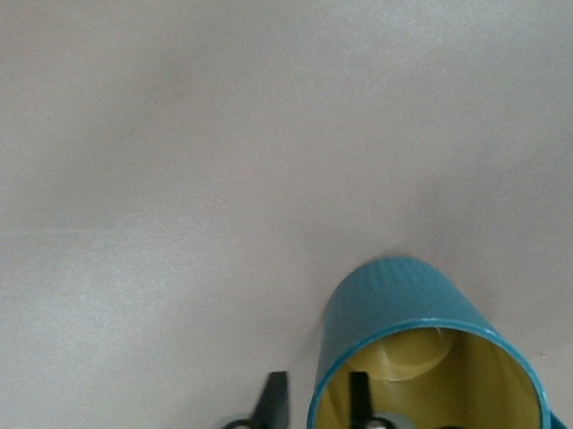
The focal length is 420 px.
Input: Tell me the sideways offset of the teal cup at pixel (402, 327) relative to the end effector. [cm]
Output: 3.0 cm right
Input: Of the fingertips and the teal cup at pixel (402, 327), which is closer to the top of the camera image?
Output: the teal cup at pixel (402, 327)
